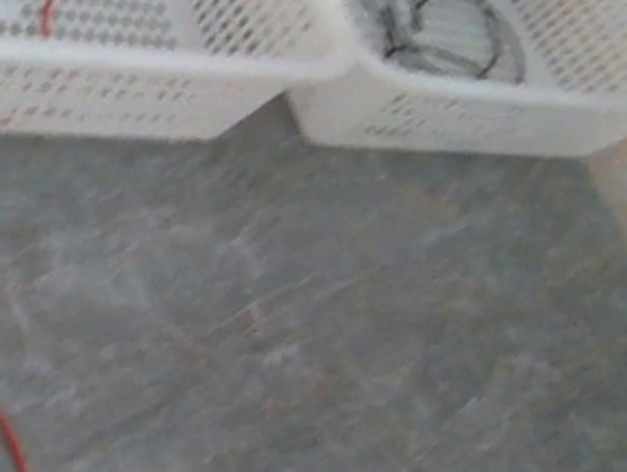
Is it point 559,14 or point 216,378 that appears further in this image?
point 559,14

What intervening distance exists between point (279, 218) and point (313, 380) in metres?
0.11

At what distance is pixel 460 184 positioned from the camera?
644 millimetres

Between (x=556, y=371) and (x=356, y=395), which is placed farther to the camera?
(x=556, y=371)

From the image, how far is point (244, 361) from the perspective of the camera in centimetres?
45.9

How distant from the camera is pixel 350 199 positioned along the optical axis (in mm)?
575

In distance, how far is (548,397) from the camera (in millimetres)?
566

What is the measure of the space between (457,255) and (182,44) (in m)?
0.23

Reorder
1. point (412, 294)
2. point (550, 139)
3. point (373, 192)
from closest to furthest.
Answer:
point (412, 294) < point (373, 192) < point (550, 139)

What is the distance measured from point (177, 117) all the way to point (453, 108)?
18.3 cm

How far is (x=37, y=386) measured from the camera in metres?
0.39

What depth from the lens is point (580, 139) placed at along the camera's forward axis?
691 millimetres

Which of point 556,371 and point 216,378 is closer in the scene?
point 216,378

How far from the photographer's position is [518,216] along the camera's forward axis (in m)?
0.66

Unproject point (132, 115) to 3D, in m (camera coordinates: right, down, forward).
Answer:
(-0.100, -0.067, 0.462)

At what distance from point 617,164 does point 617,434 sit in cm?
29.7

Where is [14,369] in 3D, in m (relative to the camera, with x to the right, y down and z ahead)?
(-0.143, 0.064, 0.387)

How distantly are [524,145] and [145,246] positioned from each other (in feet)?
1.09

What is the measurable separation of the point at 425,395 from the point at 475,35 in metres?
0.37

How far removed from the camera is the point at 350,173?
58.9cm

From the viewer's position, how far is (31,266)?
42.3cm

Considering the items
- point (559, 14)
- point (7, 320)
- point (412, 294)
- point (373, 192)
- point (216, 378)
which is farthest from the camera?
point (559, 14)

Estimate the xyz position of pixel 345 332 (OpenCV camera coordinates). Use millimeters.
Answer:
(18, 57, 507)
